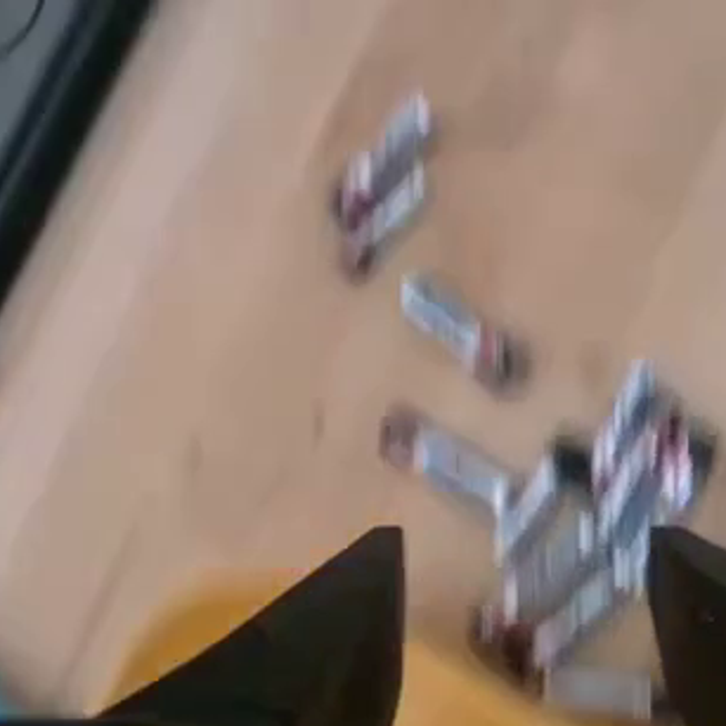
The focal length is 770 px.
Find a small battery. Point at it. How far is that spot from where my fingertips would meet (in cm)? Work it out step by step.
Where the fingertips would meet: at (538, 568), depth: about 11.0 cm
Small battery: at (379, 166), depth: about 29.0 cm
Forward = object depth - fingertip depth = 29.0 - 11.0 = 18.0 cm
Right of the fingertips: about -4.4 cm
Down from the fingertips: about -12.1 cm
Straight-line distance = sqrt(forward^2 + right^2 + down^2) = sqrt(18.0^2 + (-4.4)^2 + (-12.1)^2) = 22.1 cm
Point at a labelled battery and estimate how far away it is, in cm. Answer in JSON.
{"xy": [490, 353], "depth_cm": 26.2}
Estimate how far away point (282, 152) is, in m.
0.30
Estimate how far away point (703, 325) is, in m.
0.24
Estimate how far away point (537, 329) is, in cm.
25.9
